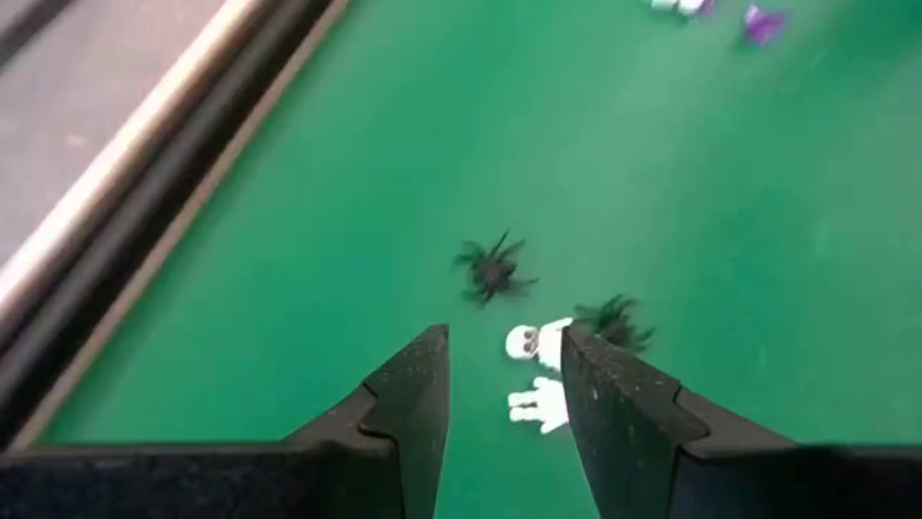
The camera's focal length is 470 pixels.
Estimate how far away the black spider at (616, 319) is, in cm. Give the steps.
True span ≈ 3.2 cm
Edges: (581, 305), (652, 333)
Span in the image = √((652 − 581)² + (333 − 305)²) = 76 px
Distance = focal length × true span ÷ span in the image = 470 × 3.2 ÷ 76 = 19.8 cm
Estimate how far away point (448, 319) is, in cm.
18.7
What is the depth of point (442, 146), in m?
0.211
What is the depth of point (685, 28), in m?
0.253
